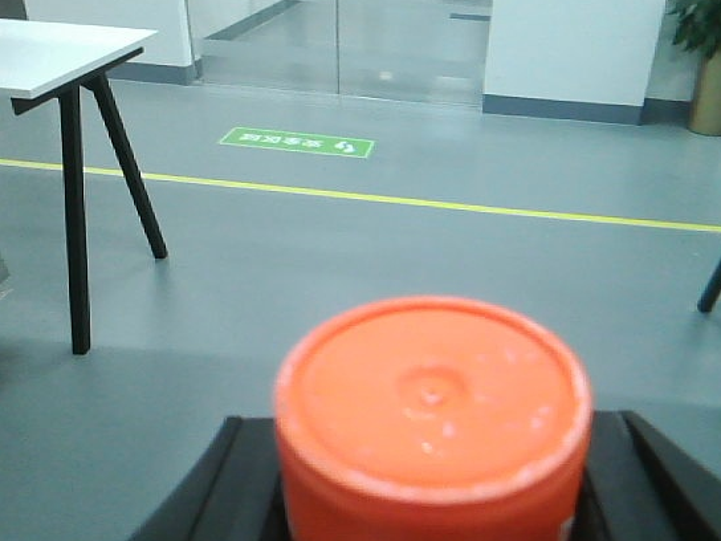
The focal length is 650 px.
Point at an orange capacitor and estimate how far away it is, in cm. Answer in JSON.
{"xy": [432, 394], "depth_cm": 8.7}
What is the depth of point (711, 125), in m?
3.83
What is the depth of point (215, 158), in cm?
313.1
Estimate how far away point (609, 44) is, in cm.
380.5
